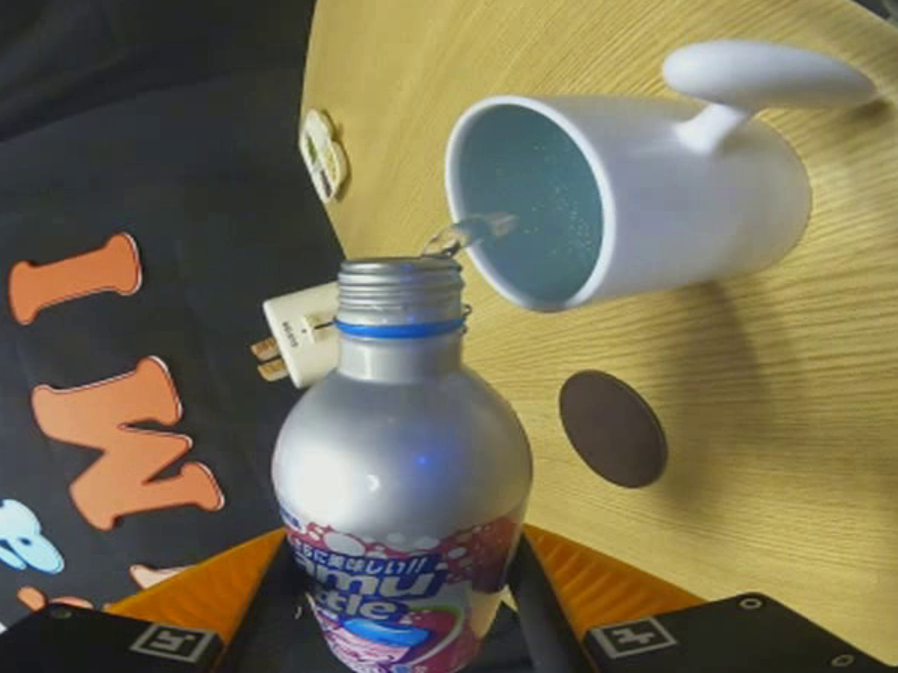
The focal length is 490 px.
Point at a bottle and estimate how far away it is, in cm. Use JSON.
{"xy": [399, 465], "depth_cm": 9.4}
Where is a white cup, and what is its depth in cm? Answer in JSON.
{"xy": [652, 195], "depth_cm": 7.7}
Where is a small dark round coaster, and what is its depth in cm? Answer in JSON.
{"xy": [612, 427], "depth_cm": 22.1}
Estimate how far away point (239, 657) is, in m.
0.077
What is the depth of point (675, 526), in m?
0.192
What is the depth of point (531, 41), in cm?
16.0
